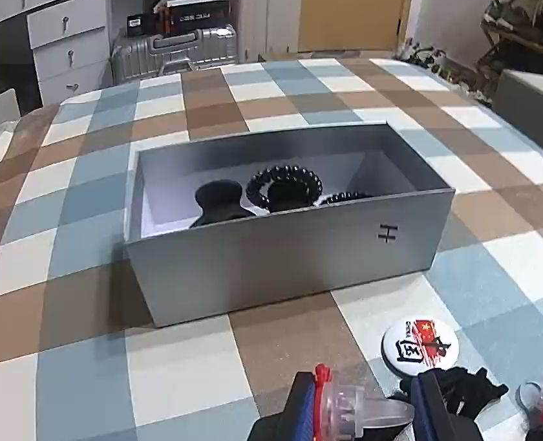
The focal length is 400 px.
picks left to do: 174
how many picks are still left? 174 picks
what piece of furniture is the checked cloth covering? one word Table
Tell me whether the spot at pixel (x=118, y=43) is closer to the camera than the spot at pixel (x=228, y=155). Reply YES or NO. NO
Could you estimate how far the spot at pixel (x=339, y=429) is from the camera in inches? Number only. 3.9
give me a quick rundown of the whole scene A grey box with some black items inside, including a beaded ring, sits on a checked cloth in brown, blue and white. A round badge with red and black markings lies in front of it, near the gripper with its clear and red part. Drawers and a silver suitcase are in the background.
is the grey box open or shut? Open at the top
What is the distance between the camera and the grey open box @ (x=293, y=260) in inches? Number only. 8.4
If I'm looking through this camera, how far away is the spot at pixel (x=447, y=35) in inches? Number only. 80.4
